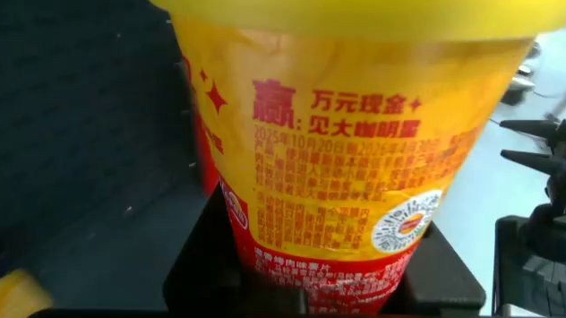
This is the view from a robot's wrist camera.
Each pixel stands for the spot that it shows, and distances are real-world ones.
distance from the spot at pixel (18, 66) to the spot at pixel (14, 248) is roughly 0.168 m
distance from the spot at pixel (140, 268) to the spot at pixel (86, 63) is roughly 0.225 m
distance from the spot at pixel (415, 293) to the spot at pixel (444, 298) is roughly 0.006 m
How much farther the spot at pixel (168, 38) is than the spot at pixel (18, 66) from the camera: 0.115 m.
